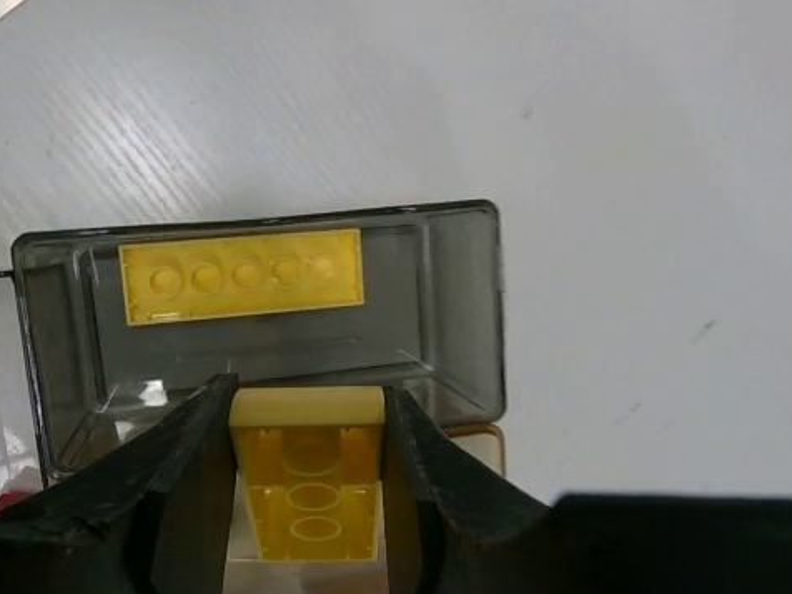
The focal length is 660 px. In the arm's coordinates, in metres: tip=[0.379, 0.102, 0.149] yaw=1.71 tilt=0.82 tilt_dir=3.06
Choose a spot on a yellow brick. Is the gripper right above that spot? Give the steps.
Yellow brick: pixel (233, 277)
Going straight down, the gripper lands at: (309, 398)
Error right in the picture ≈ -0.010 m
Error up in the picture ≈ 0.026 m
Picture right, in the arm's axes = (cos(yaw), sin(yaw)) = (cos(1.71), sin(1.71)) = (-0.139, 0.990)
Picture up, in the arm's axes = (-sin(yaw), cos(yaw)) = (-0.990, -0.139)
Move = error right × picture right + error up × picture up = -0.010 × (-0.139, 0.990) + 0.026 × (-0.990, -0.139) = (-0.024, -0.014) m
Target = tip + move = (0.379, 0.102) + (-0.024, -0.014) = (0.355, 0.088) m
Length of the move = √((-0.024)² + (-0.014)²) = 0.028 m
Lined up (within 0.02 m)? 0.028 ≥ 0.02, so no
